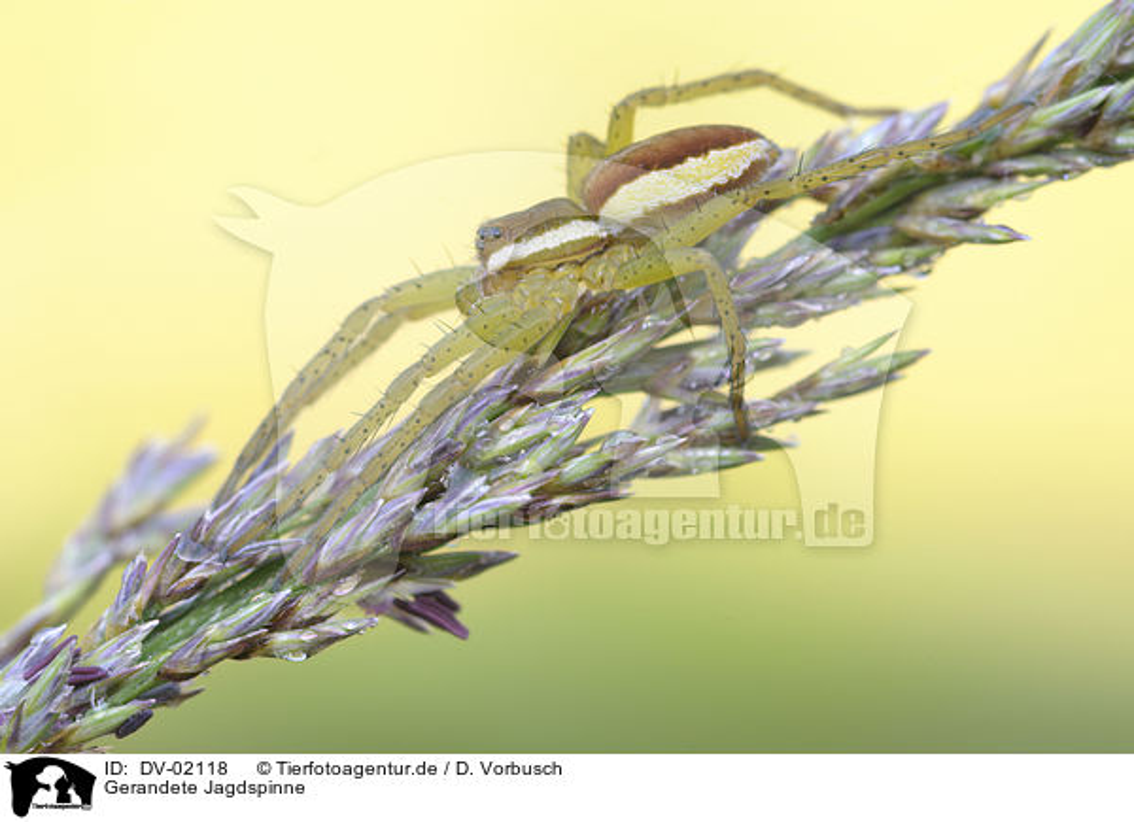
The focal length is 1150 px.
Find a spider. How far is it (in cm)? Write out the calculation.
Pixel: (569, 263)
Endpoints: (218, 496), (1023, 104)
Span in the image = √((1023 - 218)² + (496 - 104)²) = 895 px
Physical span ≈ 4.0 cm
Depth = focal length · physical span / span in the image = 1150 · 4.0 / 895 = 5.1 cm
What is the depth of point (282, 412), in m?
0.049
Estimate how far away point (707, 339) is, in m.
0.049
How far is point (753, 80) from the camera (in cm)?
5.9
